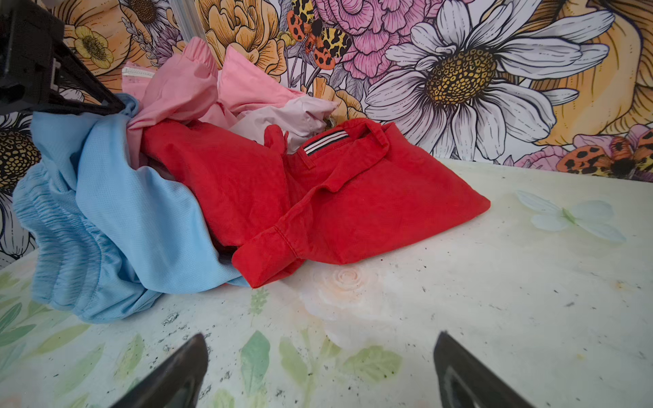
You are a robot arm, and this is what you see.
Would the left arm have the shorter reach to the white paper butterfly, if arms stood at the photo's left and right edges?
No

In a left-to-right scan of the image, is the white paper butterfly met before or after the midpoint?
After

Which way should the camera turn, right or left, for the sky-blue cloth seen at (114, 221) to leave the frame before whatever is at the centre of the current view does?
Right

